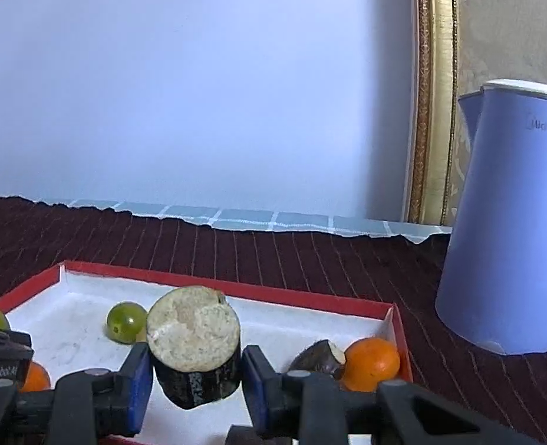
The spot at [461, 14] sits 26.2 inches from the camera.
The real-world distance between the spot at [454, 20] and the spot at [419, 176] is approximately 11.3 inches.
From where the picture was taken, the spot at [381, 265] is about 20.3 inches away.
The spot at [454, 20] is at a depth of 26.2 inches.
